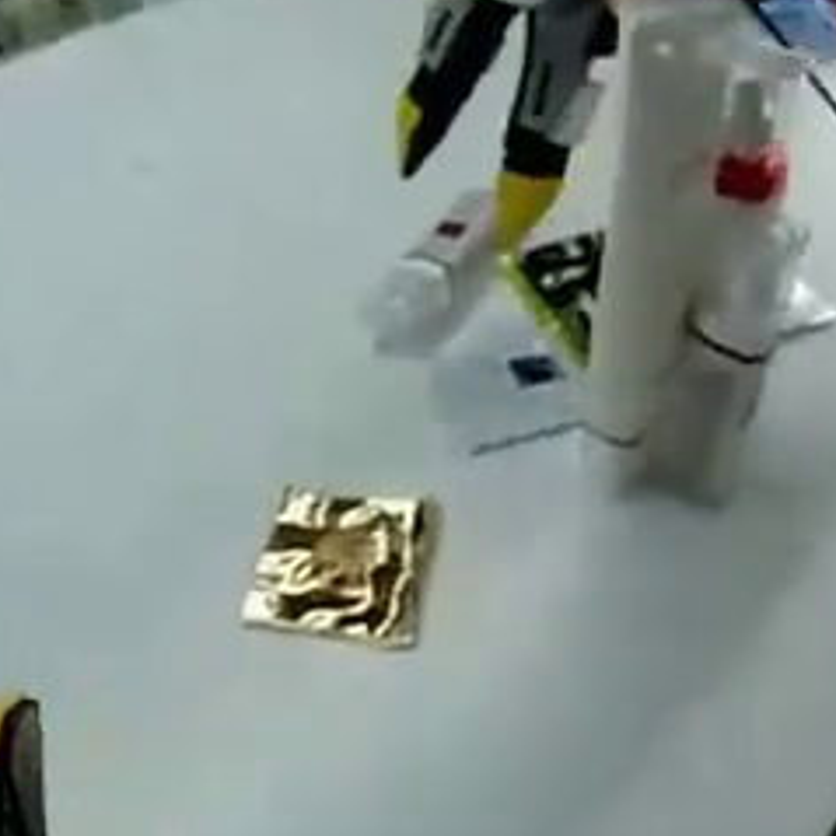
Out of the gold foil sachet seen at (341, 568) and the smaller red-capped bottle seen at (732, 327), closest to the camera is the smaller red-capped bottle.
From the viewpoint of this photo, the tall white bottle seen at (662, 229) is 0.21 m away.
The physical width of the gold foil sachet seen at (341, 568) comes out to 0.06 m.
